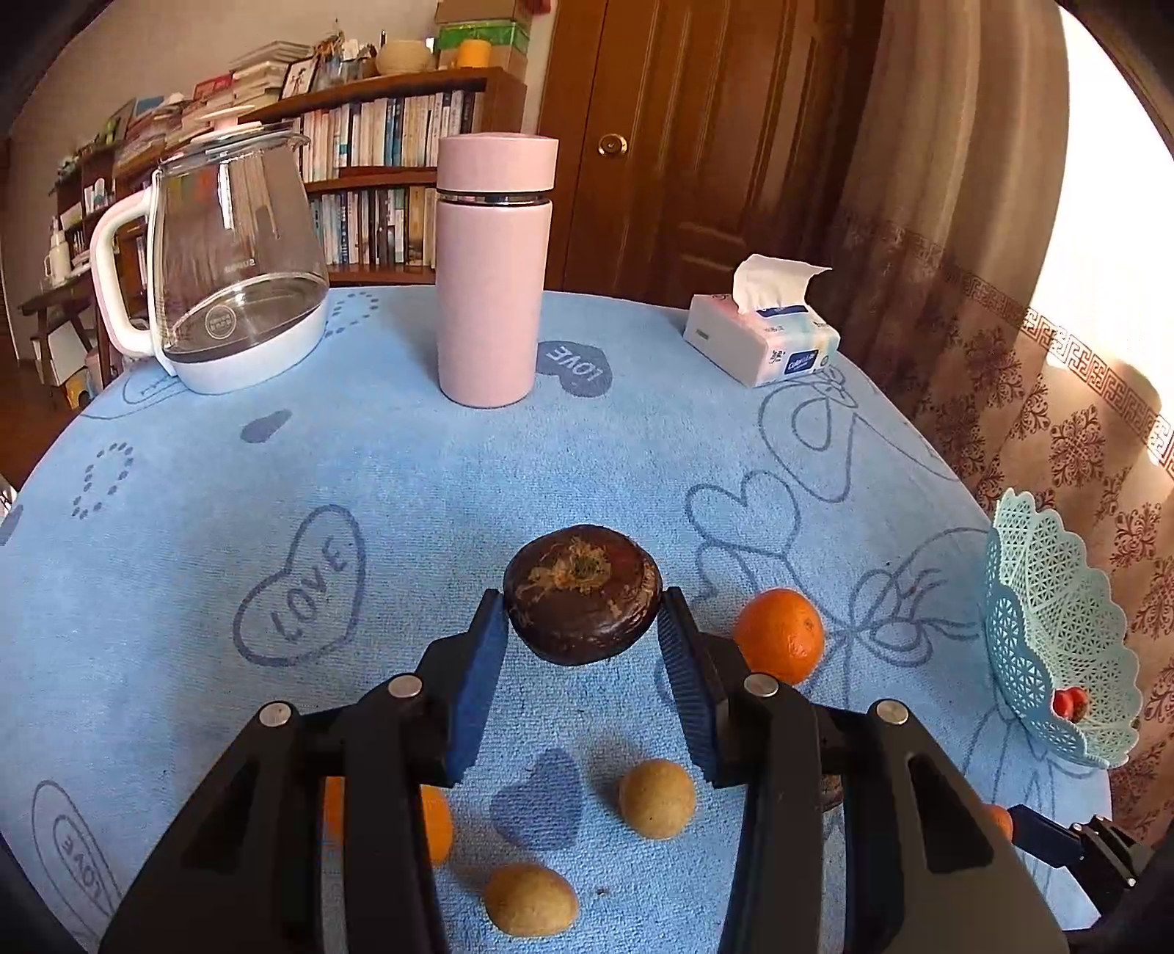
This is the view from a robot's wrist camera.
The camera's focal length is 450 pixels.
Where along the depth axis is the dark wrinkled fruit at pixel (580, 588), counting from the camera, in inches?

4.3

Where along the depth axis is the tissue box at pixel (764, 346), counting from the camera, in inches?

12.5

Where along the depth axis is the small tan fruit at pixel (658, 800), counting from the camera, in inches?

4.3

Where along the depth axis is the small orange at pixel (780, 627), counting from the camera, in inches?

5.8

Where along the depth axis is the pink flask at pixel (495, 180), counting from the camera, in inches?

7.0

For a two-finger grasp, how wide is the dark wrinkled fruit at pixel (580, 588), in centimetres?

4.0

